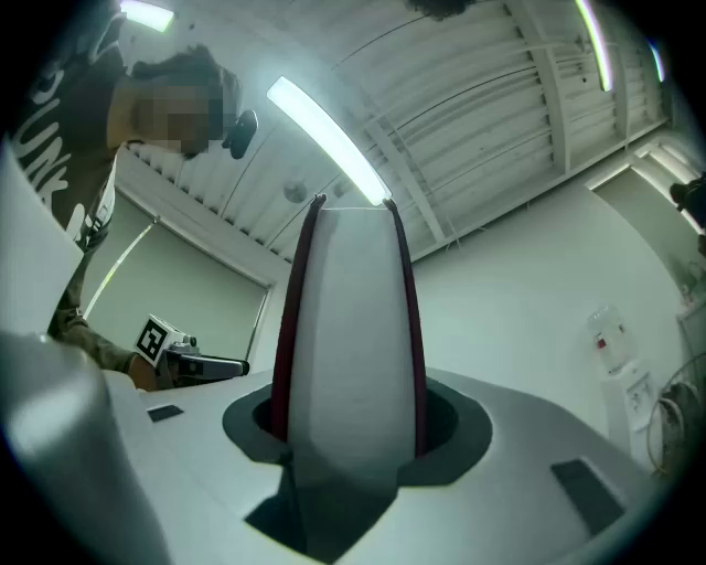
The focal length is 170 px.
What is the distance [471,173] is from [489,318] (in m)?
1.412

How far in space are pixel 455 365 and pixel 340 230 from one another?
1633 millimetres

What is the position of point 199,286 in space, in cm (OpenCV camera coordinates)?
(-170.1, 6.2, 143.9)

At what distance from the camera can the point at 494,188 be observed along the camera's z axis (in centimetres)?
136.6

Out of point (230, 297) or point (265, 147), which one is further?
point (230, 297)

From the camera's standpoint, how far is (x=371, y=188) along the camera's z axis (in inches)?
46.77

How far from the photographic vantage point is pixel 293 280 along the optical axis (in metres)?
0.080

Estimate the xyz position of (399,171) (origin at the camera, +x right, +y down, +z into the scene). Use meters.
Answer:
(0.394, -0.942, 1.262)

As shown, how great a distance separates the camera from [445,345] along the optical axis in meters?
1.380

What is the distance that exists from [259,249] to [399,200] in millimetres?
1768

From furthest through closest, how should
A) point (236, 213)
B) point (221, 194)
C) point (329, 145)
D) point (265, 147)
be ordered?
point (236, 213) > point (221, 194) > point (265, 147) > point (329, 145)

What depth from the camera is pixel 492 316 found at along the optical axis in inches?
47.61

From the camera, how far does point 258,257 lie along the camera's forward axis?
1924mm

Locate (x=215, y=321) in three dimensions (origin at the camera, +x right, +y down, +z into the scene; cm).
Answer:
(-149.9, 44.4, 147.3)

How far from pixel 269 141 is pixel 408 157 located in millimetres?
1226

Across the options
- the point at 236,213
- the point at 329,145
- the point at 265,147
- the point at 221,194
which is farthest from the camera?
the point at 236,213

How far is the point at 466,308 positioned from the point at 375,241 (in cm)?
171.5

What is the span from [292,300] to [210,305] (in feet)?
6.911

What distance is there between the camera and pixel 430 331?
1.546 m

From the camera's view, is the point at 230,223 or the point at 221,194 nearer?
the point at 221,194

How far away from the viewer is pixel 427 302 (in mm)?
1730

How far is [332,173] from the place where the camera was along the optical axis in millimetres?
1367

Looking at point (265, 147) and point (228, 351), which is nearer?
point (265, 147)
